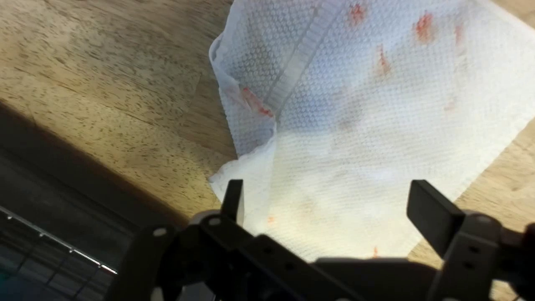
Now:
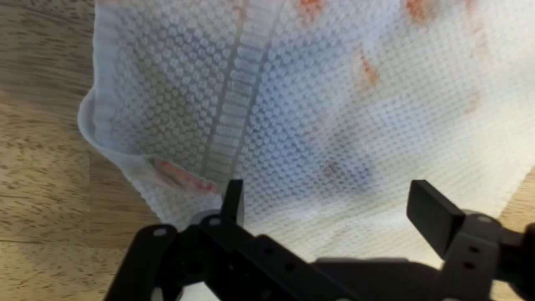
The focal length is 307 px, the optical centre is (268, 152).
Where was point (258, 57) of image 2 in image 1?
[317, 39]
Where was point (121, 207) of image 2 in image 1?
[206, 114]
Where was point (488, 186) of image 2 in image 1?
[453, 169]
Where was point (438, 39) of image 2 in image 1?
[434, 54]
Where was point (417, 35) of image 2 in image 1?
[420, 48]
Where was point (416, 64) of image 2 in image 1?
[417, 67]
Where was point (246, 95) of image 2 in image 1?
[304, 60]
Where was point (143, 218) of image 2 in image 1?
[217, 125]
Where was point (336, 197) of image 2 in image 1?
[343, 146]
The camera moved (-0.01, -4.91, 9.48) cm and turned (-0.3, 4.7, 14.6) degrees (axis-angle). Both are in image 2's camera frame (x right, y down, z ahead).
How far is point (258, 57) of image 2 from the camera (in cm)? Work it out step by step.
Match in image 1: (317, 39)
Lens distortion: small
Without the rotation = (317, 39) rotated by (0.3, -4.7, -14.6) degrees = (262, 32)
Disparity in y = 32 - 57 = -25 px
Pixels from centre = 32 - 152 = -120 px
Depth = (focal length * move down - pixels from centre * move ahead) / disparity = (307 * (-4.91) - (-120) * 9.48) / (-25) = (-1507.37 - (-1137.6)) / (-25) = -369.77 / (-25) = 14.8 cm
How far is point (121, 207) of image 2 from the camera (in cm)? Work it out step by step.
Match in image 1: (206, 114)
Lens distortion: small
Without the rotation = (206, 114) rotated by (0.3, -4.7, -14.6) degrees = (171, 132)
Disparity in y = 132 - 207 = -75 px
Pixels from centre = 132 - 152 = -20 px
Depth = (focal length * move down - pixels from centre * move ahead) / disparity = (307 * (-4.91) - (-20) * 9.48) / (-75) = (-1507.37 - (-189.6)) / (-75) = -1317.77 / (-75) = 17.6 cm
